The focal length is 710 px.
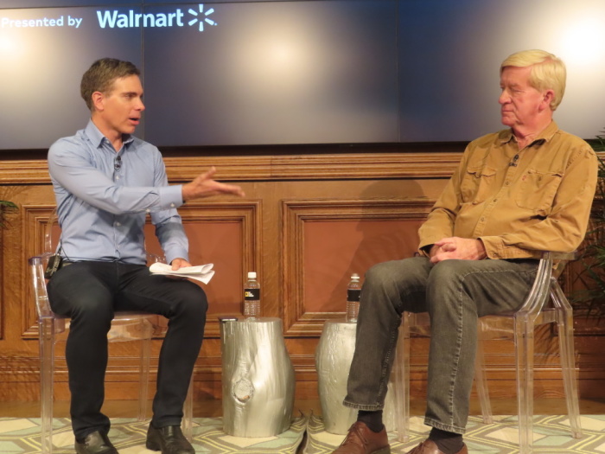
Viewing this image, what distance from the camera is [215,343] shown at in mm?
3336

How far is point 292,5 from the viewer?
355 cm

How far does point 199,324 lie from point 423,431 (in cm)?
94

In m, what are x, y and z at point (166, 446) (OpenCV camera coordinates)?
(-0.44, 0.71, 2.30)

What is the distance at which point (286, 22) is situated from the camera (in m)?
3.56

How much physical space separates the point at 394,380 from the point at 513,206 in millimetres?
768

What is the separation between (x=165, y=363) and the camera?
240 centimetres

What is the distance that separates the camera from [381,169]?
3.30 m

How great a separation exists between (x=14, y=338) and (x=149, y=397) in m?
0.70

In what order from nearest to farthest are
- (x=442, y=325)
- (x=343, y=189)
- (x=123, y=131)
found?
(x=442, y=325), (x=123, y=131), (x=343, y=189)

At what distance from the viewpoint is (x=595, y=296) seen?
3.09 metres

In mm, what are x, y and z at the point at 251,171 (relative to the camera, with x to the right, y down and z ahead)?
(-235, -257, 3318)

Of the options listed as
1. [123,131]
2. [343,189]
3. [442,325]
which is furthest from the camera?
[343,189]

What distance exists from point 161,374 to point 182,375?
0.07 meters

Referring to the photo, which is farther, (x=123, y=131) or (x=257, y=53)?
(x=257, y=53)

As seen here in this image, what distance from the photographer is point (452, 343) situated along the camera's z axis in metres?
2.14

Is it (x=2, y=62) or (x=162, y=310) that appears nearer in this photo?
(x=162, y=310)

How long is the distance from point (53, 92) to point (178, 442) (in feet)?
6.72

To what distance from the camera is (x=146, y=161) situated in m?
2.77

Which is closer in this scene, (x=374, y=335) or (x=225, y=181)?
(x=374, y=335)

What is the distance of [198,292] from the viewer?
2.47m

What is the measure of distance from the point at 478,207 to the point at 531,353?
0.54m

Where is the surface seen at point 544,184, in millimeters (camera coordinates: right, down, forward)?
(833, -146, 2455)
